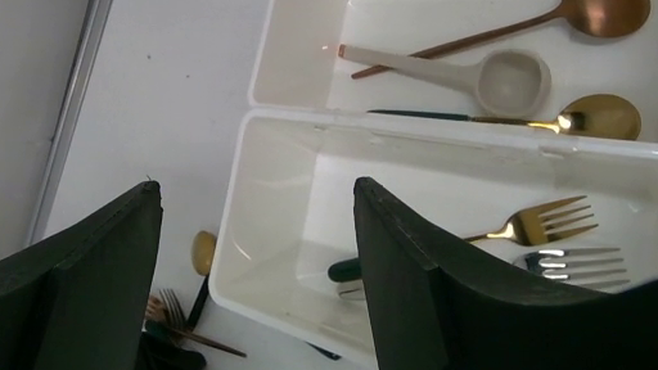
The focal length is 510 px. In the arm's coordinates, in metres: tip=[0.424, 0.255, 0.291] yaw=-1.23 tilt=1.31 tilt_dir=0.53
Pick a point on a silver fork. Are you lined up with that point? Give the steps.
Silver fork: at (559, 265)
Where the gripper would land if lowered vertically: (484, 262)
Gap right in the image ≈ 0.045 m
Gap up in the image ≈ -0.007 m
Image right, in the arm's axes = (cos(yaw), sin(yaw)) = (cos(-1.23), sin(-1.23)) = (0.334, -0.942)
Image up, in the arm's axes = (-sin(yaw), cos(yaw)) = (0.942, 0.334)
Move = gap right * image right + gap up * image up = 0.045 * (0.334, -0.942) + (-0.007) * (0.942, 0.334) = (0.008, -0.045) m
Target = tip + move = (0.424, 0.255) + (0.008, -0.045) = (0.432, 0.210) m
Length of the move = sqrt(0.008^2 + (-0.045)^2) = 0.046 m
Lined up (within 0.02 m)? 0.046 >= 0.02, so no
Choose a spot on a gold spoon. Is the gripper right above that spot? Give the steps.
Gold spoon: at (602, 4)
Where the gripper would land if lowered vertically: (484, 262)
Gap right in the image ≈ 0.103 m
Gap up in the image ≈ 0.150 m
Image right, in the arm's axes = (cos(yaw), sin(yaw)) = (cos(-1.23), sin(-1.23)) = (0.334, -0.942)
Image up, in the arm's axes = (-sin(yaw), cos(yaw)) = (0.942, 0.334)
Move = gap right * image right + gap up * image up = 0.103 * (0.334, -0.942) + 0.150 * (0.942, 0.334) = (0.176, -0.047) m
Target = tip + move = (0.424, 0.255) + (0.176, -0.047) = (0.600, 0.208) m
Length of the move = sqrt(0.176^2 + (-0.047)^2) = 0.182 m
Lined up (within 0.02 m)? 0.182 >= 0.02, so no
